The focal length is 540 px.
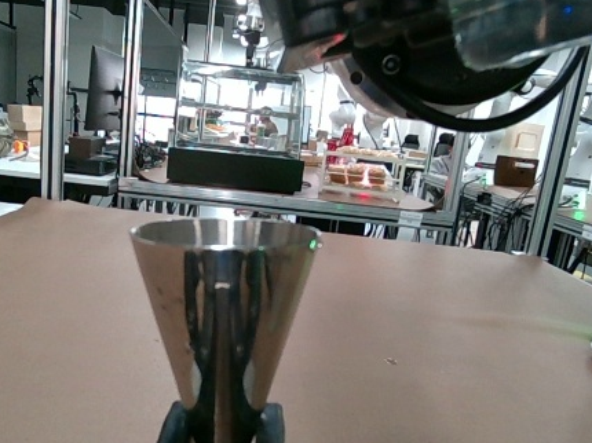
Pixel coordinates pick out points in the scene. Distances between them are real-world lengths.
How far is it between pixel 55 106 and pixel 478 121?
1.135m

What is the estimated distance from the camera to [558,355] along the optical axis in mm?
669

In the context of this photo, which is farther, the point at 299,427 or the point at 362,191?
the point at 362,191

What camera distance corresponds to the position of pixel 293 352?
577 millimetres

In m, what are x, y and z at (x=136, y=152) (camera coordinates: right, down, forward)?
(-0.563, -0.245, 1.866)

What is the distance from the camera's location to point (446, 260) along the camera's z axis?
1137 millimetres

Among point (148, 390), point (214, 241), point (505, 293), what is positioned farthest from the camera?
point (505, 293)

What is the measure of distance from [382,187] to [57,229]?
4.676 ft

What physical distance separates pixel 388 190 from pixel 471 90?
6.428ft

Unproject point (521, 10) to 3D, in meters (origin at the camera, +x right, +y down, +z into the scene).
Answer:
(0.072, -0.067, 0.179)

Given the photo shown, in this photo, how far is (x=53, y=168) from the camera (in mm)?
1198

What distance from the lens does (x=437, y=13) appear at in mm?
193

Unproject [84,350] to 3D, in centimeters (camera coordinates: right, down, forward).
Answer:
(-21.0, 12.8, 50.9)

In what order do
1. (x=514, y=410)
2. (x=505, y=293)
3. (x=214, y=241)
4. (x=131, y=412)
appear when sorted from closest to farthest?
(x=214, y=241) → (x=131, y=412) → (x=514, y=410) → (x=505, y=293)

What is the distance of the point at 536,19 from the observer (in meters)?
0.178

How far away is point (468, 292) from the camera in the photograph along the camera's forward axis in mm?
909

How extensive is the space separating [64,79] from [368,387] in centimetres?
100.9

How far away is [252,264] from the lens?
11.1 cm

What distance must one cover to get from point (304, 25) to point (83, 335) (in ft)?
1.515

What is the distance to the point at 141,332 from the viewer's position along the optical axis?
0.574m

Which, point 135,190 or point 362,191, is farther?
point 362,191

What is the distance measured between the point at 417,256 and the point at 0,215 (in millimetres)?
891
